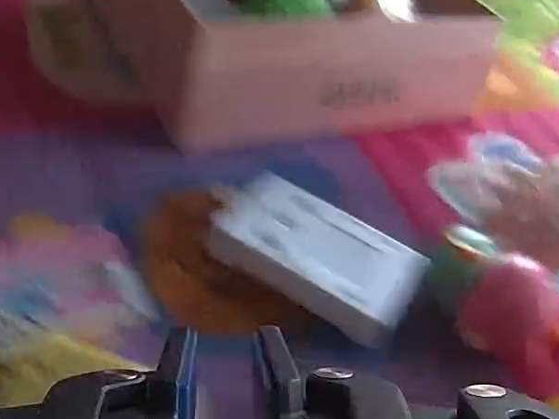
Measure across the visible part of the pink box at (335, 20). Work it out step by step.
Real size ≈ 23.0 cm
Edges: (103, 20), (499, 20)
Apparent size = 499 - 103 = 396 px
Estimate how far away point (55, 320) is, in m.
0.214
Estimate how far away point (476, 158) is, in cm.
37.6
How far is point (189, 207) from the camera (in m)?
0.306
